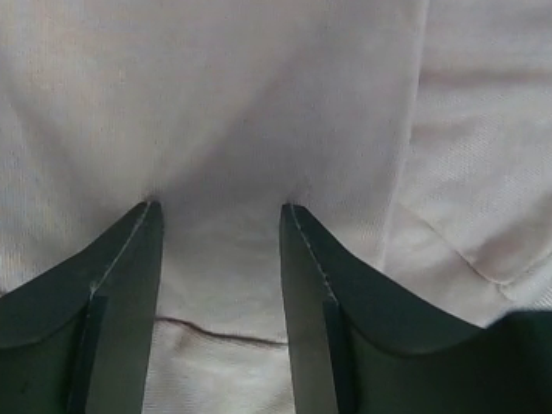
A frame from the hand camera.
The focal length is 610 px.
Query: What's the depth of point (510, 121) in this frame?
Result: 15.7 cm
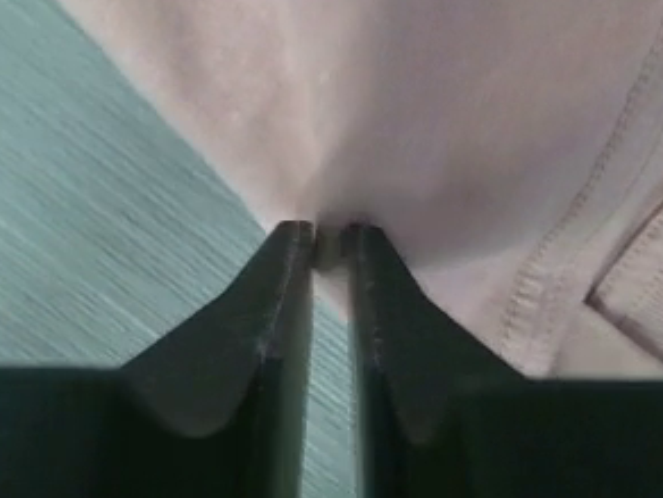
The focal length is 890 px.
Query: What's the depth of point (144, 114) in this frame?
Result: 17.8 cm
